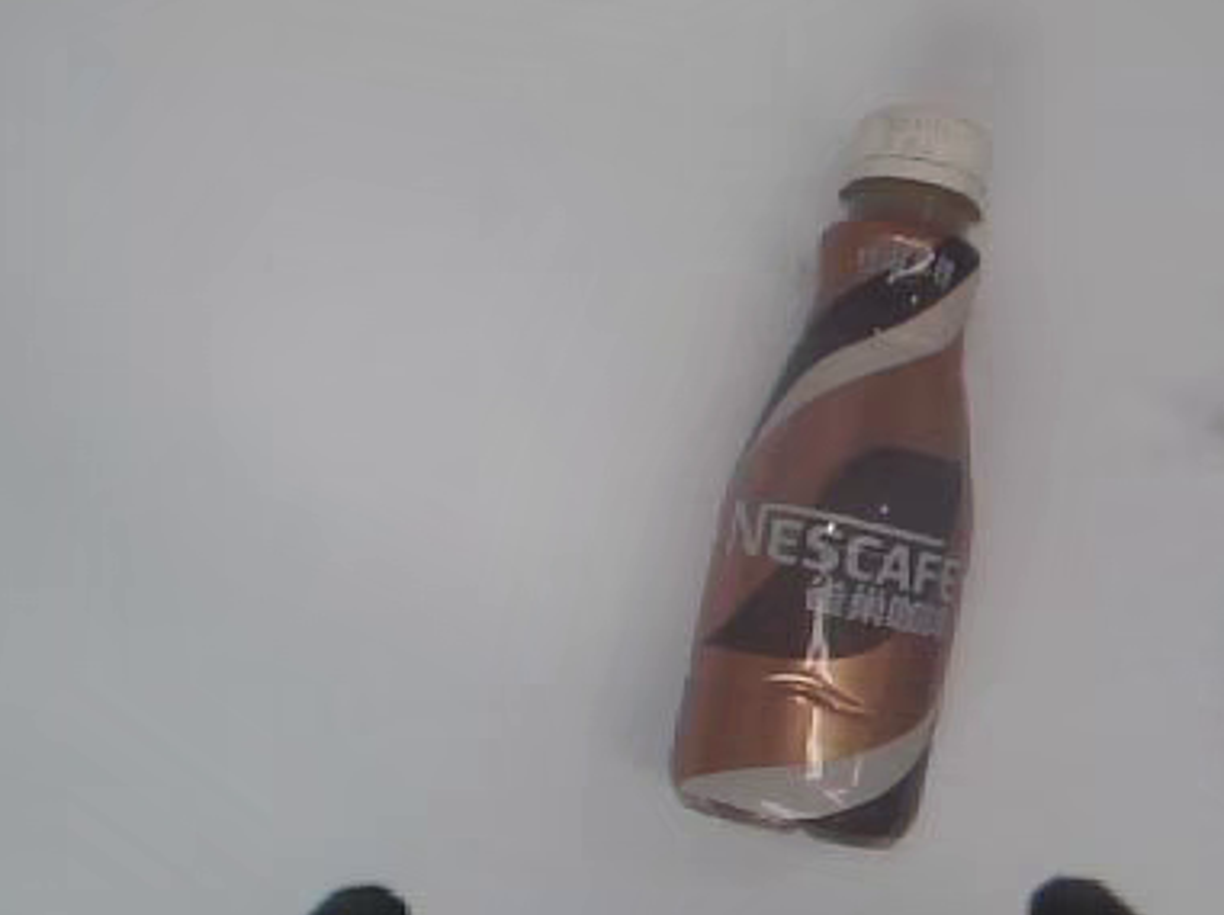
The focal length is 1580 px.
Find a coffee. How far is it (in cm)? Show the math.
Pixel: (843, 537)
Opposite edges: (786, 830), (925, 114)
Span in pixels = sqrt((925 - 786)^2 + (830 - 114)^2) = 729 px
Physical span ≈ 16.2 cm
Distance = focal length * physical span / span in pixels = 1580 * 16.2 / 729 = 35.1 cm
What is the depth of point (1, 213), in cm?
39.0
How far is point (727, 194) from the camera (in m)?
0.394
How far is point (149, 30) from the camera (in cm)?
39.1
